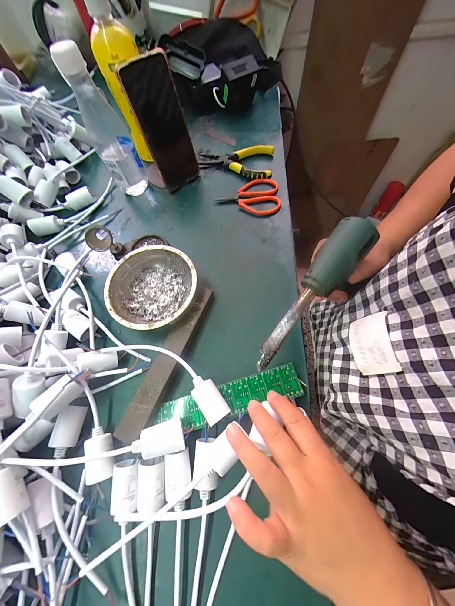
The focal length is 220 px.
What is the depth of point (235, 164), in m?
0.411
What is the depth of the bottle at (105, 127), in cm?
35.3
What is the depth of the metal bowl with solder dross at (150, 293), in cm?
32.5
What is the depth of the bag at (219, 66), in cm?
44.3
